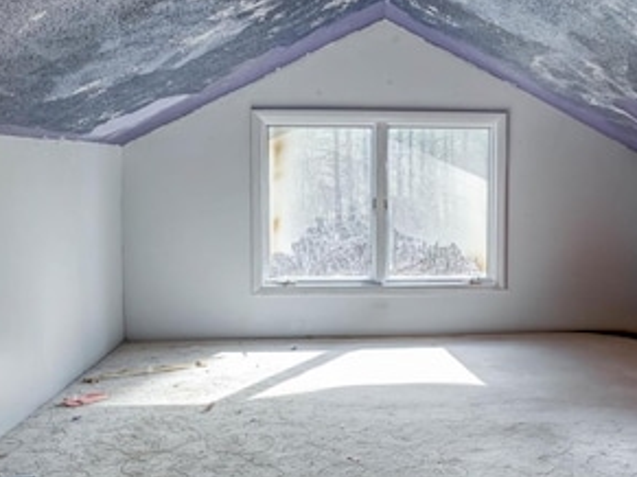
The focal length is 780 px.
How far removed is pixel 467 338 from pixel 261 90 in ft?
7.23

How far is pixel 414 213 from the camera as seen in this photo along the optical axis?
18.2 feet

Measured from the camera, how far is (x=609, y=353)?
191 inches

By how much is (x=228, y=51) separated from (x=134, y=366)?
195 centimetres

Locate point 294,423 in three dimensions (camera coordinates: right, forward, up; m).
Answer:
(-0.10, 3.67, -0.85)

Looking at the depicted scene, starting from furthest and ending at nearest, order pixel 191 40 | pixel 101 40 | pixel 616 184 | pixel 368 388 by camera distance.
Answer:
pixel 616 184, pixel 368 388, pixel 191 40, pixel 101 40

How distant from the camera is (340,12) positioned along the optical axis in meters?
4.53

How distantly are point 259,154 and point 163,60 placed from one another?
181 centimetres

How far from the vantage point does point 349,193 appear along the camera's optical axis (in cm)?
553

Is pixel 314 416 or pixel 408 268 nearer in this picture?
pixel 314 416

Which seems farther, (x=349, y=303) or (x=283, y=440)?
(x=349, y=303)

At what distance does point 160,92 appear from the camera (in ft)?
14.3

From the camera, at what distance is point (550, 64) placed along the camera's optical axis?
411 cm

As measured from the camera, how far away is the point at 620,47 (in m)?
3.18

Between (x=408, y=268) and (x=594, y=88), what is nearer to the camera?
(x=594, y=88)

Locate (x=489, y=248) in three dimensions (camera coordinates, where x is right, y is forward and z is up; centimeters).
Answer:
(123, 550, -7)

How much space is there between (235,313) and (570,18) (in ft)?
10.5

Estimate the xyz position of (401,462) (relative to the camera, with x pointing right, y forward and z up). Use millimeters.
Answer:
(337, 3114, -897)

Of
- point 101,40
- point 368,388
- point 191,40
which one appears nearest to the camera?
point 101,40

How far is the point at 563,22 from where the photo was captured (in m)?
3.28

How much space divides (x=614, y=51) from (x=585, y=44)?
0.55ft

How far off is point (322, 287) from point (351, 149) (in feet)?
3.23

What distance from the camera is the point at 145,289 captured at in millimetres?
5537
